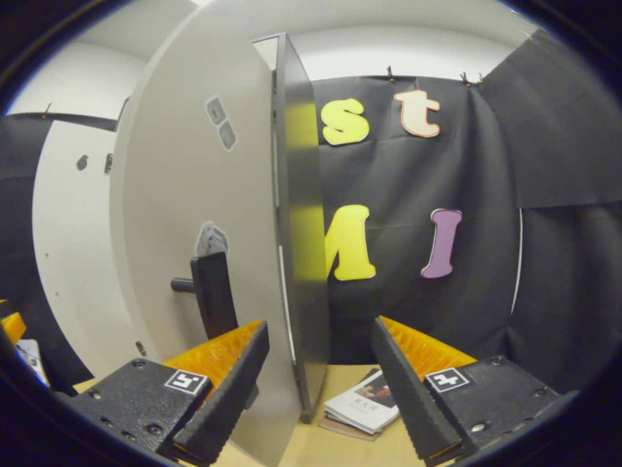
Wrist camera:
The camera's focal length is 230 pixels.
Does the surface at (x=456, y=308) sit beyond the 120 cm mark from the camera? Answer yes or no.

no

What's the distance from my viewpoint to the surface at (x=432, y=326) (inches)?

It's roughly 30.8 in from the lens.

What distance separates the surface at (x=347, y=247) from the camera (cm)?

Roughly 82.6 cm.

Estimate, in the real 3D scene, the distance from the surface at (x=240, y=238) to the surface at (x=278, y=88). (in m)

They're about 0.290 m apart.

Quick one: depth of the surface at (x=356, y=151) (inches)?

Looks like 32.3 in.

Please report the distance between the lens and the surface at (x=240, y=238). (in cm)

It's about 22.2 cm away.

